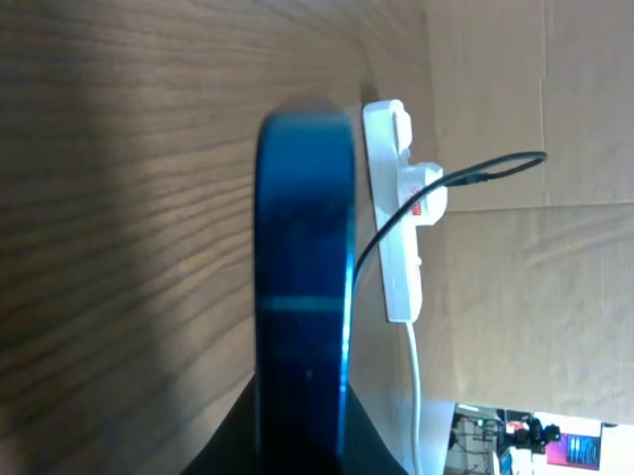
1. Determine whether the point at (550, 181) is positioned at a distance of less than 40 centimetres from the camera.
No.
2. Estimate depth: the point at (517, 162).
About 73.6 centimetres.
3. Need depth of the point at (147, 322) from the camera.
About 14.2 centimetres.
